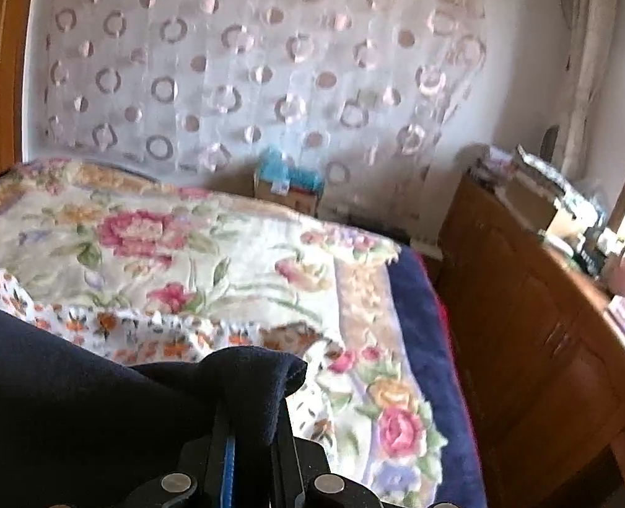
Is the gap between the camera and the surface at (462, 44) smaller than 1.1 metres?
no

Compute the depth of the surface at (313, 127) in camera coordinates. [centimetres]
about 191.9 centimetres

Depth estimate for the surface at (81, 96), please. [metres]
about 1.695 metres

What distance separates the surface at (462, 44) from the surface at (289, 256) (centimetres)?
about 148.9 centimetres

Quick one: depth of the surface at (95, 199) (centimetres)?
about 109.7 centimetres

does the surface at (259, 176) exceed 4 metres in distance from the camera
no

